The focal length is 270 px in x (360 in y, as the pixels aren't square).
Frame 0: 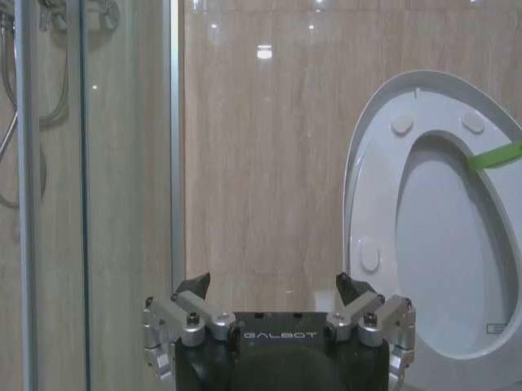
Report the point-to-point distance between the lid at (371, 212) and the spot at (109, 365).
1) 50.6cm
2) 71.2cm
1) 50.6cm
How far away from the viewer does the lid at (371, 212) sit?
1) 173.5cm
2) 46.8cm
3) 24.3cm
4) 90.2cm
2) 46.8cm
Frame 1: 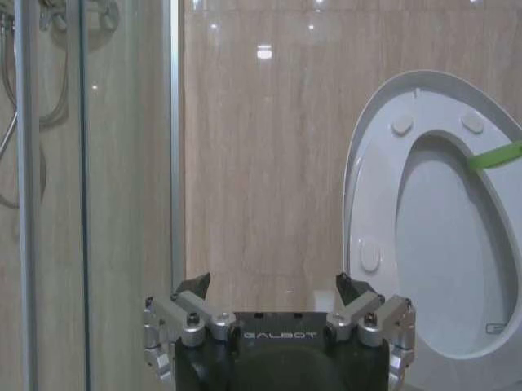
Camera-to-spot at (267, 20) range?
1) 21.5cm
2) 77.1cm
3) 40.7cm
2) 77.1cm
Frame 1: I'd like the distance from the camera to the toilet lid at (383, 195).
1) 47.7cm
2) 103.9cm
1) 47.7cm
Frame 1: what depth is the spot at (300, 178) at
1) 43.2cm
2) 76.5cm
2) 76.5cm
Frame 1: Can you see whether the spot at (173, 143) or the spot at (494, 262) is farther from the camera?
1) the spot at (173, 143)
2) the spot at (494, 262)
1) the spot at (173, 143)
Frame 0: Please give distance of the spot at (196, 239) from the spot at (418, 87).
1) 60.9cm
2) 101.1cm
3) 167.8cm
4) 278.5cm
1) 60.9cm
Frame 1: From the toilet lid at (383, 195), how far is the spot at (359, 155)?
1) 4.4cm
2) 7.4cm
2) 7.4cm
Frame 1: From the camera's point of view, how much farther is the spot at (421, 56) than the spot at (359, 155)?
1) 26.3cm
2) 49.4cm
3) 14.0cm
1) 26.3cm
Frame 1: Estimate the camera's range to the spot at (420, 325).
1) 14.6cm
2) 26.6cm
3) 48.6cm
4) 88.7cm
3) 48.6cm
